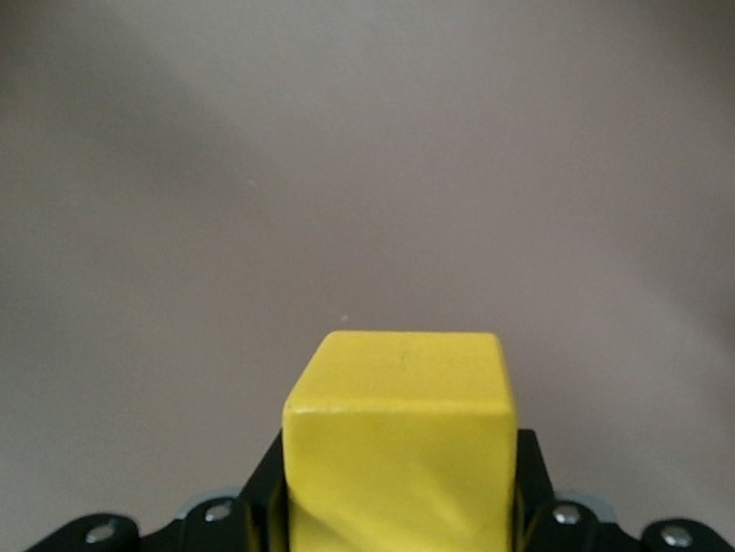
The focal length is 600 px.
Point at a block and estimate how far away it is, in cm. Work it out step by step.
Position in the image: (401, 467)
Edges: (285, 470), (515, 470)
Size in pixels = 515 - 285 = 230 px
True size ≈ 4.9 cm
Depth = focal length * true size / size in pixels = 600 * 4.9 / 230 = 12.8 cm
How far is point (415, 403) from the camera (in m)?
0.13
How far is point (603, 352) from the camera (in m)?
0.48
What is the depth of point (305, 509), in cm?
12.9
